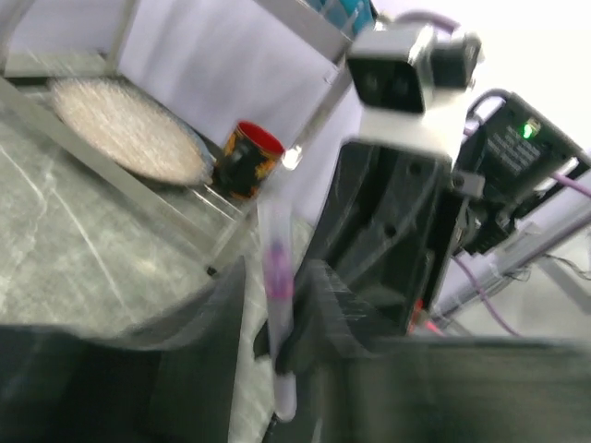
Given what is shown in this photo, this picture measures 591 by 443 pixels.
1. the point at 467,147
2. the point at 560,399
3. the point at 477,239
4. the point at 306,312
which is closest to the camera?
the point at 560,399

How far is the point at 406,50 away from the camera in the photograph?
0.549 ft

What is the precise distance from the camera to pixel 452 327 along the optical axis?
2.968 ft

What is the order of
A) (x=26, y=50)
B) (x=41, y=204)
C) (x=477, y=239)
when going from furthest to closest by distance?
1. (x=26, y=50)
2. (x=41, y=204)
3. (x=477, y=239)

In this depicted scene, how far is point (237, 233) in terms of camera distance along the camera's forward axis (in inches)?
20.16

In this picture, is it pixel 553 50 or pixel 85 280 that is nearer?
pixel 85 280

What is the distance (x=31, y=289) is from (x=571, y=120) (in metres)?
0.864

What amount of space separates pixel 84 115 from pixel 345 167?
20.50 inches

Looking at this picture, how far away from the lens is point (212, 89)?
31.98 inches

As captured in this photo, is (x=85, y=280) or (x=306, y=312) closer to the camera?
(x=306, y=312)

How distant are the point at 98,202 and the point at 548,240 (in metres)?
0.817

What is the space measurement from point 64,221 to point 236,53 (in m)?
0.501

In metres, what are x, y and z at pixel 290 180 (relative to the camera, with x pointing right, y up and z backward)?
(-0.009, 0.102, -0.854)

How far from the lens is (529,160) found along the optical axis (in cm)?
21.7

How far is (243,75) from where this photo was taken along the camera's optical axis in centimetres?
78.1

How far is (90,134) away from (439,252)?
1.725ft

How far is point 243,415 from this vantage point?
16.77 inches

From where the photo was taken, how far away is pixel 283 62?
0.748m

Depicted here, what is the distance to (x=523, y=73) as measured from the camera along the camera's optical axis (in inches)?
24.99

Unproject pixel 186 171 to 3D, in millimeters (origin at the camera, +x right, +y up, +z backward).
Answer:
(-187, 91, -624)

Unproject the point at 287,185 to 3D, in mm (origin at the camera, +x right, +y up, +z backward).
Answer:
(-16, 90, -862)

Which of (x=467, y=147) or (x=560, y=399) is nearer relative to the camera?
(x=560, y=399)

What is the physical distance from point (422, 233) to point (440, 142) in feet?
0.162
